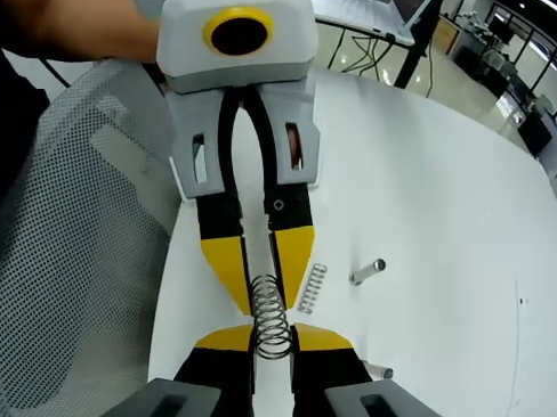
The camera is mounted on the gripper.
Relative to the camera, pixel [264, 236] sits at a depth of 0.262 m.
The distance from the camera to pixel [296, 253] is 0.122 m.
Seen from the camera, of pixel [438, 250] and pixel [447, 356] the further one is pixel [438, 250].
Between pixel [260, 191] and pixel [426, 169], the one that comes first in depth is pixel [260, 191].
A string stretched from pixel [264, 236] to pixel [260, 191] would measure 0.057 m.
